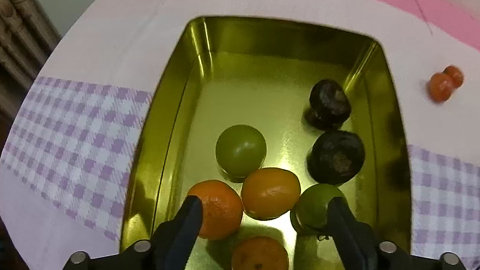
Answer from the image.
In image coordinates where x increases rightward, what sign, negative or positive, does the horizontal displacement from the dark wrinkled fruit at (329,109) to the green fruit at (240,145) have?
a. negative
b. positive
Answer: a
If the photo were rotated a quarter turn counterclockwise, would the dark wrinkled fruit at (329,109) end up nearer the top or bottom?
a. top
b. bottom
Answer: a
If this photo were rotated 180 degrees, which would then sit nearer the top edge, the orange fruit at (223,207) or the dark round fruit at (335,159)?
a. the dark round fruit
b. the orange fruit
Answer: b
